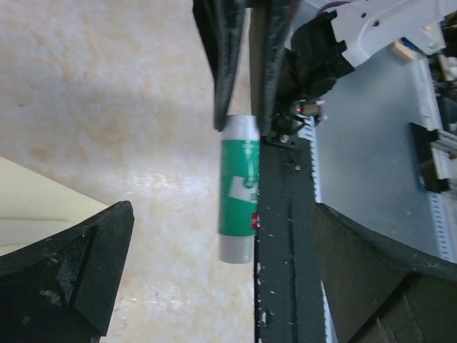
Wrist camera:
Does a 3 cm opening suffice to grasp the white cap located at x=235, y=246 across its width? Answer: yes
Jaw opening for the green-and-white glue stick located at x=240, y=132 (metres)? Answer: 0.018 m
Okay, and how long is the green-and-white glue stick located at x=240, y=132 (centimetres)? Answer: 7.3 cm
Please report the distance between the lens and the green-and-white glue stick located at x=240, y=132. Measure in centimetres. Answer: 15.0 cm
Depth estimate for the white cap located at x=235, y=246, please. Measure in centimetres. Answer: 15.2 cm
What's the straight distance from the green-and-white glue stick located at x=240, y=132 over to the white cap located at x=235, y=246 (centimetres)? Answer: 5.6 cm
